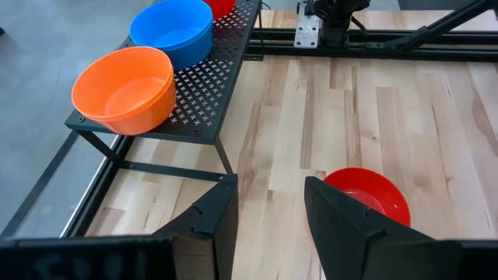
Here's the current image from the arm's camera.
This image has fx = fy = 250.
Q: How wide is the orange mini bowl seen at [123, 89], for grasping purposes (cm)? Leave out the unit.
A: 11.6
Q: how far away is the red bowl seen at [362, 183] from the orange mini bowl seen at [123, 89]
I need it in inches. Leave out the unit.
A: 14.2
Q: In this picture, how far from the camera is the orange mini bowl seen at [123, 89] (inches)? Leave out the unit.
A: 13.5
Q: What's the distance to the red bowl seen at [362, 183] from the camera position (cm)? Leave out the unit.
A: 36.5
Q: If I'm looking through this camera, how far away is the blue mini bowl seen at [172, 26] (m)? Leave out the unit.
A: 0.403
